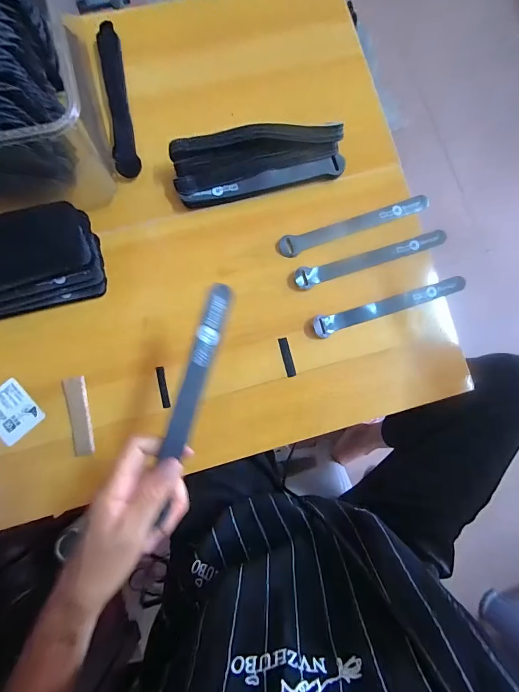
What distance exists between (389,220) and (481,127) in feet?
4.470

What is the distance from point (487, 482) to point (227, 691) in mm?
397

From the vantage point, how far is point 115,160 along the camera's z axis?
0.415 metres

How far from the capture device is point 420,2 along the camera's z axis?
112.5 cm

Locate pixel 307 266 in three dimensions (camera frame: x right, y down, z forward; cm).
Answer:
(6.0, -9.6, 40.1)

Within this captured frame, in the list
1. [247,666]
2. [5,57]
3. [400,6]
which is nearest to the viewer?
[247,666]

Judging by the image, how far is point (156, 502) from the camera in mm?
269

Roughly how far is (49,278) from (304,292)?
0.895 feet

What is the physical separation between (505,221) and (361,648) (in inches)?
68.26

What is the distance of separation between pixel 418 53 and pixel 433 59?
0.064m

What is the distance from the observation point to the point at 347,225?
1.358ft

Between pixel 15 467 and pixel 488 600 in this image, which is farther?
pixel 488 600

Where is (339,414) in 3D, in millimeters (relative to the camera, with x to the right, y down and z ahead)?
(94, 78, 380)

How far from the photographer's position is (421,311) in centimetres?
39.4

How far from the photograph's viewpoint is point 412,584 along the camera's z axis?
0.277 meters

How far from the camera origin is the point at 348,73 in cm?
44.6

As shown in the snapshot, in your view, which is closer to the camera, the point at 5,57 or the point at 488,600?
the point at 5,57

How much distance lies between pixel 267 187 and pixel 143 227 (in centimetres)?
15.8

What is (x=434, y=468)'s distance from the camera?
486mm

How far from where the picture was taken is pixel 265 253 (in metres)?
0.407

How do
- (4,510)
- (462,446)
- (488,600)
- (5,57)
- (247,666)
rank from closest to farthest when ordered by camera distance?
1. (247,666)
2. (5,57)
3. (462,446)
4. (4,510)
5. (488,600)

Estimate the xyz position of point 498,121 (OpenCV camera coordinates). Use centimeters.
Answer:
(95.3, -89.4, 124.7)

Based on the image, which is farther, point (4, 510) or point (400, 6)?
point (400, 6)
